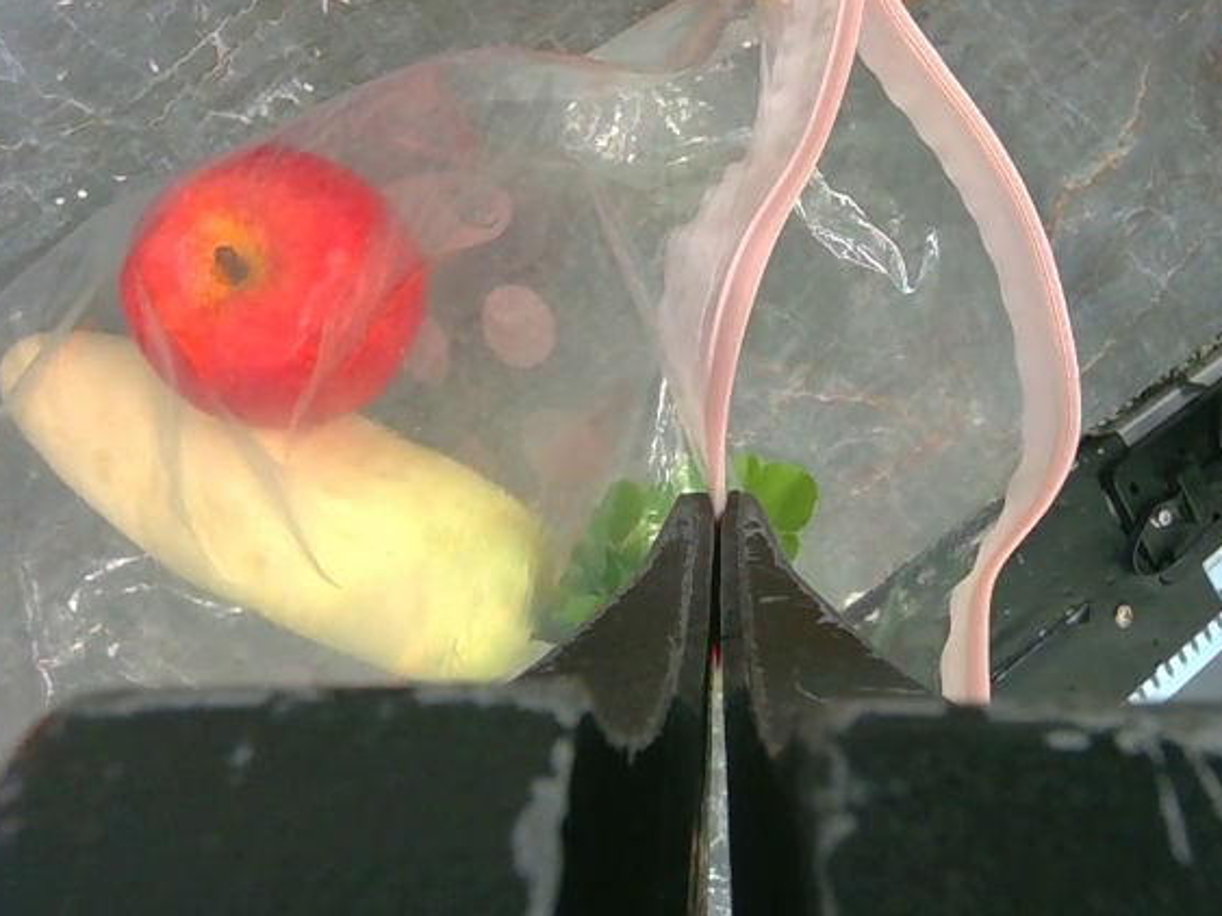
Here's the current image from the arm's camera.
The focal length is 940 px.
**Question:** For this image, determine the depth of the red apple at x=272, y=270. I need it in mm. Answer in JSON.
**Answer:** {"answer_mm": 306}

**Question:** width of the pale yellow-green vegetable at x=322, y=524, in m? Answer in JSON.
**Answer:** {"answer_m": 0.059}

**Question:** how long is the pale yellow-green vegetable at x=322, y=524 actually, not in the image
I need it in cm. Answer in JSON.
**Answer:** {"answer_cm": 19.9}

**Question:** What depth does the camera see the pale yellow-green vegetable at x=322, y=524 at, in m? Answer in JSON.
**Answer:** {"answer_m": 0.308}

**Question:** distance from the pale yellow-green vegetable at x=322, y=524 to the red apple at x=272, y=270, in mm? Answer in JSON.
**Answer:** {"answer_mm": 85}

